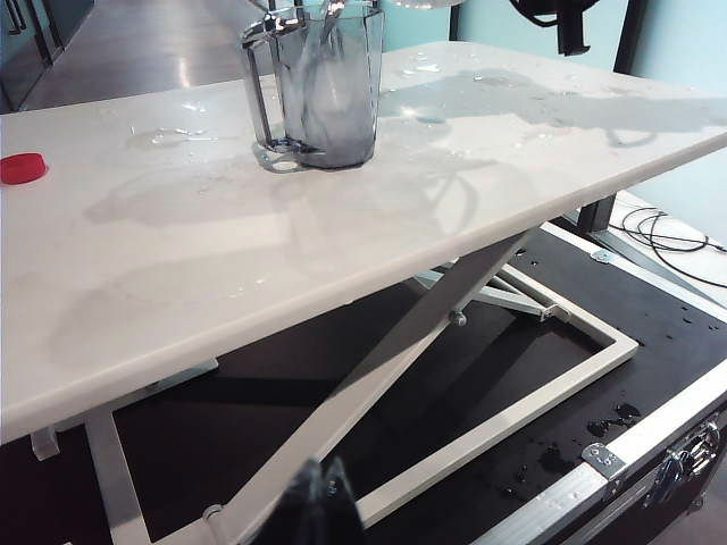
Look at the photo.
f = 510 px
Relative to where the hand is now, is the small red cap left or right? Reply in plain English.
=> Easy: left.
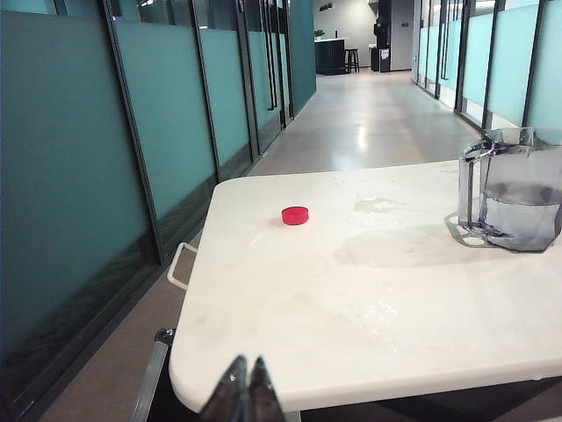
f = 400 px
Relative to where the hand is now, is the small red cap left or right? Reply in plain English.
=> Easy: right.
